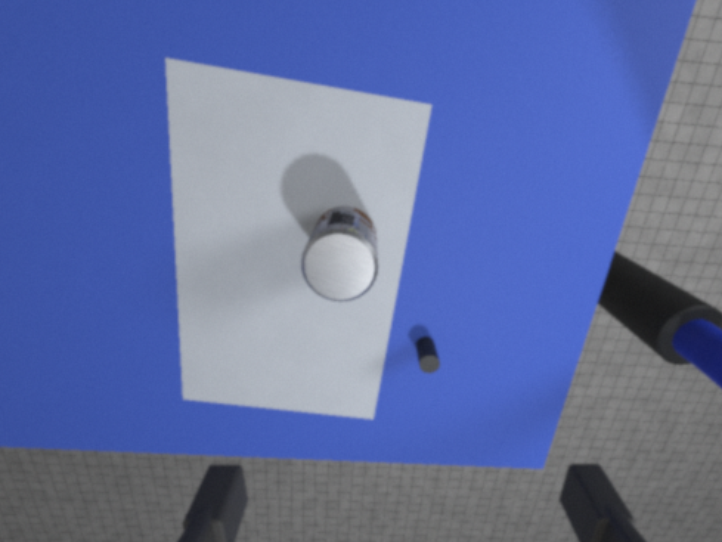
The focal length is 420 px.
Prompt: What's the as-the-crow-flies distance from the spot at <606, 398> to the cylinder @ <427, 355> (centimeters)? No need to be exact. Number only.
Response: 127

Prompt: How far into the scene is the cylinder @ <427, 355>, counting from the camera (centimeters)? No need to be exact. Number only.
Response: 50

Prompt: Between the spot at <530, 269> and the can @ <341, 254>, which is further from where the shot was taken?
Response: spot at <530, 269>

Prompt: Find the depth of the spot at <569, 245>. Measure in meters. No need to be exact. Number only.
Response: 0.50

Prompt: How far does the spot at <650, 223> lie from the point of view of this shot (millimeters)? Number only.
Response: 1208

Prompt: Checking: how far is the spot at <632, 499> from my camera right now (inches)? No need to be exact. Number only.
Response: 63

